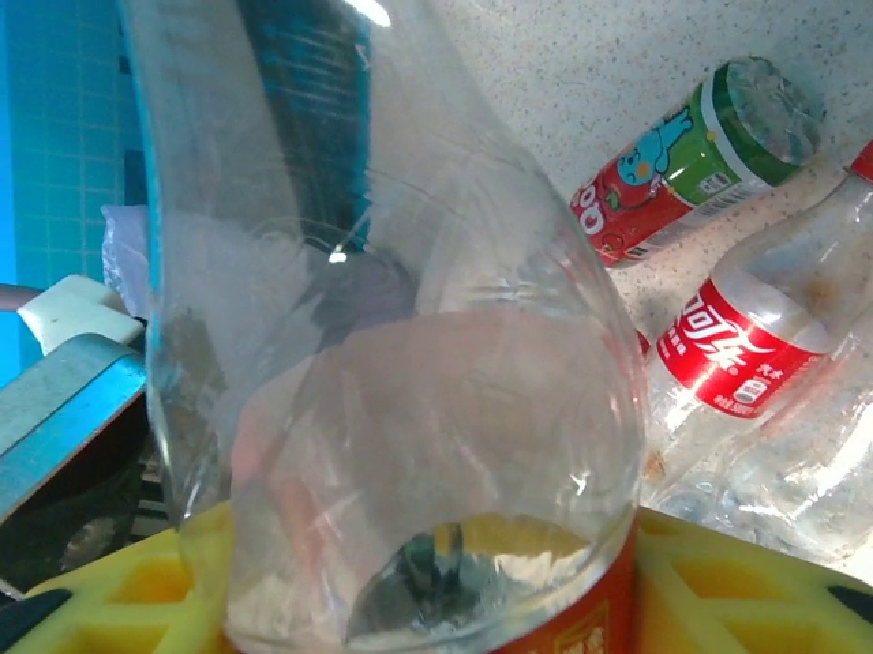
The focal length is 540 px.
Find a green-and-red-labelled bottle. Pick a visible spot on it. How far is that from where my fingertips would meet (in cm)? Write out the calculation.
Where the fingertips would meet: pixel (446, 530), depth ≈ 9.3 cm
Green-and-red-labelled bottle: pixel (741, 135), depth ≈ 22.8 cm
Forward = object depth - fingertip depth = 22.8 - 9.3 = 13.5 cm
Right of the fingertips ≈ 12.9 cm
Down from the fingertips ≈ -12.0 cm
Total distance = √(forward² + right² + down²) = √(13.5² + 12.9² + (-12.0)²) = 22.2 cm
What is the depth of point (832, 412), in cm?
25.6
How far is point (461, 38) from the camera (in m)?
0.53
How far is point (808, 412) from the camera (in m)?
0.27
